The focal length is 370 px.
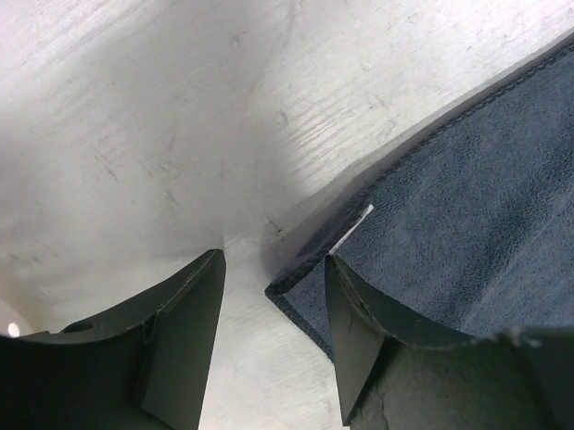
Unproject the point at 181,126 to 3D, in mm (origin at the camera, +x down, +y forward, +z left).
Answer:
(-31, 126, 37)

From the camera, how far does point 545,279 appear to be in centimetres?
20.3

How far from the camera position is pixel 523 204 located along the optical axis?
0.561 ft

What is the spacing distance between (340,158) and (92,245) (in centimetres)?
10.3

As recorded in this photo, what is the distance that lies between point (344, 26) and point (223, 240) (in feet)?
0.300

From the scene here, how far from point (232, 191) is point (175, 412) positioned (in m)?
0.079

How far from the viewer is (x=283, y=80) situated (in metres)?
0.125

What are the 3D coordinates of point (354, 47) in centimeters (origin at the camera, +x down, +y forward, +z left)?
(-5.7, 12.4, -2.3)

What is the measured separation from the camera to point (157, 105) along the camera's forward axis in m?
0.121

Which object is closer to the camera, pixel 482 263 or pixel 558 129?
pixel 558 129

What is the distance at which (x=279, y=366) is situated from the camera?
0.651ft

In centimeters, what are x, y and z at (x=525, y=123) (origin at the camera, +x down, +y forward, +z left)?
(-3.8, 15.0, -9.9)

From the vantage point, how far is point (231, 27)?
114mm

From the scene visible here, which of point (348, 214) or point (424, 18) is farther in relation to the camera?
point (348, 214)

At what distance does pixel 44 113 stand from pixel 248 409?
0.184m

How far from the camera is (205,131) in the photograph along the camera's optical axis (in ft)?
0.421

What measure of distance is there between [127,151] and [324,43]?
7.7 centimetres

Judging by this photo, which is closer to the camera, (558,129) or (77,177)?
(77,177)

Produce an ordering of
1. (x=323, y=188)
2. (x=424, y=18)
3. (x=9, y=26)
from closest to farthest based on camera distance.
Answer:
(x=9, y=26), (x=424, y=18), (x=323, y=188)

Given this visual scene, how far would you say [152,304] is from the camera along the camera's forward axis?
8.9 cm

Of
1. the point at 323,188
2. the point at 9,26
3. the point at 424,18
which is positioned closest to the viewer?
the point at 9,26

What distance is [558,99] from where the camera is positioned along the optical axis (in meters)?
0.147
